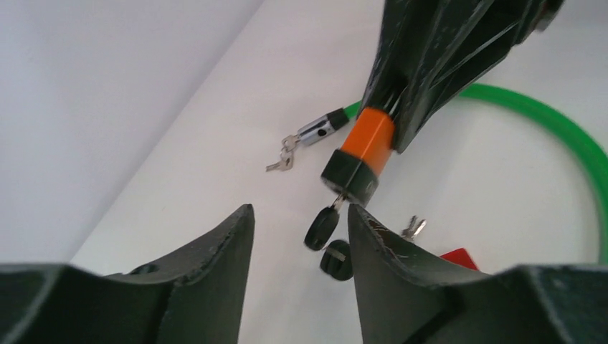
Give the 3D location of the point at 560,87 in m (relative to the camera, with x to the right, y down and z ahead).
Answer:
(0.198, -0.066, 0.238)

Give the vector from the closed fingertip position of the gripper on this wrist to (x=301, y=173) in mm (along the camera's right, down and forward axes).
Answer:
(-3, -16, 196)

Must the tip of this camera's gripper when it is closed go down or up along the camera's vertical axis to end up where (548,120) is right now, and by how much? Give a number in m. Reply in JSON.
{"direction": "up", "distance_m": 0.056}

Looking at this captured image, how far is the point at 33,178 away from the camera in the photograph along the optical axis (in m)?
0.491

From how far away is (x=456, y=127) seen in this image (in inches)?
10.59

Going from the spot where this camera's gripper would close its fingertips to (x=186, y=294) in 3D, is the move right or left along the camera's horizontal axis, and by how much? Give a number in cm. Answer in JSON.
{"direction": "left", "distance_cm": 2.0}

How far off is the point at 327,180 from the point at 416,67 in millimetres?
64

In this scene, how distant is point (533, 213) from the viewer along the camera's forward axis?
8.03 inches

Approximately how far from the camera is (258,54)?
576 mm

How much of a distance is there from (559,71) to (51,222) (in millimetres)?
715

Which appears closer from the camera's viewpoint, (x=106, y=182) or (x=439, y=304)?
(x=439, y=304)

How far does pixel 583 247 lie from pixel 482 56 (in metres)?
0.130

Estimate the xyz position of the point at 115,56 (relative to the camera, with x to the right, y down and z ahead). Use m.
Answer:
(-0.335, -0.205, 0.536)

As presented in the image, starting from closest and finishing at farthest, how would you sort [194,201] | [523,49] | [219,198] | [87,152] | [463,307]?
[463,307]
[523,49]
[219,198]
[194,201]
[87,152]

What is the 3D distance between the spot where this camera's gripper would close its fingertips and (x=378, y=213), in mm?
135

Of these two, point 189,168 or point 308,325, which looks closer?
point 308,325

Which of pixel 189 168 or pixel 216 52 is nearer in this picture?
pixel 189 168

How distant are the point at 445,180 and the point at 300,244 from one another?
14.2cm

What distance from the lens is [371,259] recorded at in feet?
0.295

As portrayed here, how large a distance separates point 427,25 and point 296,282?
22.3cm

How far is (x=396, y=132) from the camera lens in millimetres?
152

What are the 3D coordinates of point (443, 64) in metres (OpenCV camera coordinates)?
(0.059, -0.047, 0.132)

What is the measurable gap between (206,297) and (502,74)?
12.06 inches

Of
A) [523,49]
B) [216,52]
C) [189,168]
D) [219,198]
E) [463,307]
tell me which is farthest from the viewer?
[216,52]

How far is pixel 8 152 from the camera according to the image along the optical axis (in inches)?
18.31

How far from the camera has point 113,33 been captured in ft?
1.732

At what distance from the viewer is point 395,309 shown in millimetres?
66
